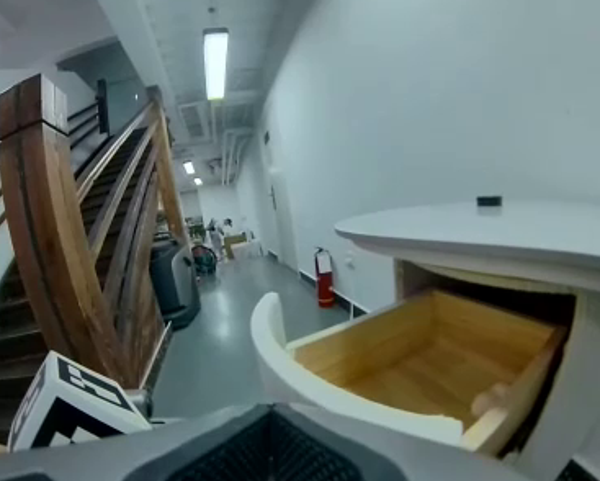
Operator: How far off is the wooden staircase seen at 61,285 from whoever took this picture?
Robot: Around 0.47 m
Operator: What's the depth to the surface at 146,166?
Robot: Around 1.69 m
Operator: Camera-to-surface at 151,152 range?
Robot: Around 1.89 m
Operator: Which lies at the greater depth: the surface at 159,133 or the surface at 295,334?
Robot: The surface at 159,133
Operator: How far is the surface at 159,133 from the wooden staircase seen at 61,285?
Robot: Around 2.26 m
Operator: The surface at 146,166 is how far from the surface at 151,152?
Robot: Around 0.29 m
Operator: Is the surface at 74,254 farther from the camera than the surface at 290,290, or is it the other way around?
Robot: The surface at 290,290
